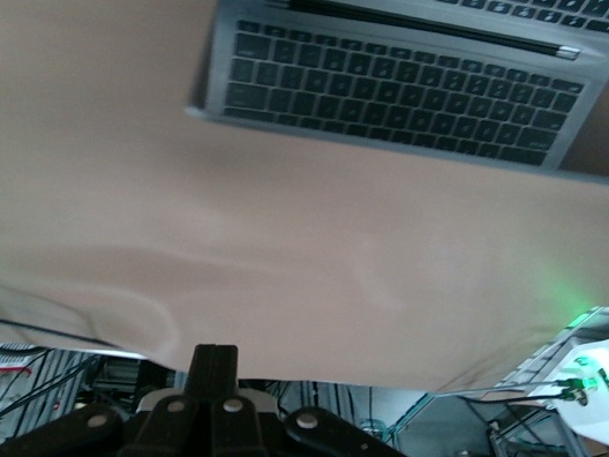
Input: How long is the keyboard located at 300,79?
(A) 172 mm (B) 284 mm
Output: B
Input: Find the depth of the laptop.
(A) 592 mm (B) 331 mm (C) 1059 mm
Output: B
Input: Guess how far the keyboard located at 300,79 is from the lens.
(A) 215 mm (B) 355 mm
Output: B
